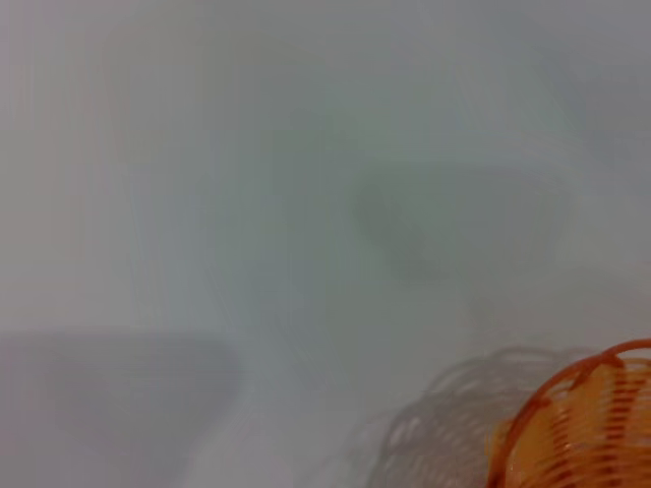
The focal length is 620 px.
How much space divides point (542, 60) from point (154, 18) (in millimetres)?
206

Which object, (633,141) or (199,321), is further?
(633,141)

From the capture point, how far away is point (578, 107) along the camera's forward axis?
1.101 feet

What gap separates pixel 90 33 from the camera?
10.44 inches

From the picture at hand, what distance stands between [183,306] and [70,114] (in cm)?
9.1

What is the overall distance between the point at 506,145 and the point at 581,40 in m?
0.105

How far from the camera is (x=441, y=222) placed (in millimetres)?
276

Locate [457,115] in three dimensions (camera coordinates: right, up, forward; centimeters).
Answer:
(6.8, 6.5, 30.6)

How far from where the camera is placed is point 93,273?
0.223 m

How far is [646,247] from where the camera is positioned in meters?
0.308

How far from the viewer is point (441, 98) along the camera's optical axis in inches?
12.13

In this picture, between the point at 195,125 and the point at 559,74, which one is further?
the point at 559,74

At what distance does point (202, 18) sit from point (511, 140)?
0.159m

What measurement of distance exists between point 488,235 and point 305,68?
115mm

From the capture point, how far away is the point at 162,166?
9.79 inches

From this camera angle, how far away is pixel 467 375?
0.249m

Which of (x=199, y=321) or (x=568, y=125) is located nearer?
(x=199, y=321)

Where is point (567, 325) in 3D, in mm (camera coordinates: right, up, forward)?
(109, -35, 273)

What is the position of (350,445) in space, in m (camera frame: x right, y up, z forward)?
(0.011, -0.072, 0.224)

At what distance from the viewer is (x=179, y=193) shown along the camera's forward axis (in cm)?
24.6

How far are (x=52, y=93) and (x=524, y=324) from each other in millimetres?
216
